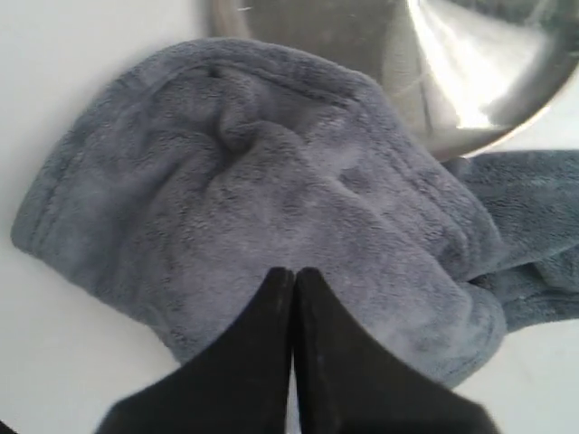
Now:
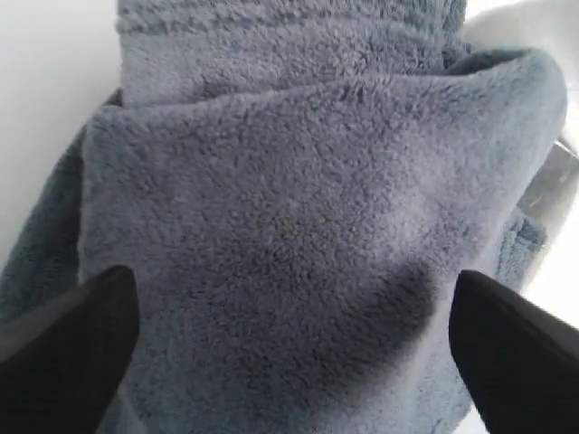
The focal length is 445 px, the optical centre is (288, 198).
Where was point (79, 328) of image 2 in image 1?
on the gripper
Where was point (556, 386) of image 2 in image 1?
on the gripper
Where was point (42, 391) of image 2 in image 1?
on the gripper
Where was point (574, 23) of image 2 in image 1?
out of view
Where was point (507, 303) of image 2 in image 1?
on the gripper
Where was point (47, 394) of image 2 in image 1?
on the gripper
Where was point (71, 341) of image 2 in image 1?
on the gripper
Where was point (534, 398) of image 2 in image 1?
on the gripper
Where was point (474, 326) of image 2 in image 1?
on the gripper
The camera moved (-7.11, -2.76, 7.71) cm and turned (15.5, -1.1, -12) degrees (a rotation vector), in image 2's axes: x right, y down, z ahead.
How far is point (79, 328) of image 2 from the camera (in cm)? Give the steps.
Same point in image 1: it moves with the camera, so can't triangulate
Depth by eye: about 9.2 cm
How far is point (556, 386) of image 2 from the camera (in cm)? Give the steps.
Same point in image 1: it moves with the camera, so can't triangulate
Depth by eye: about 7.7 cm
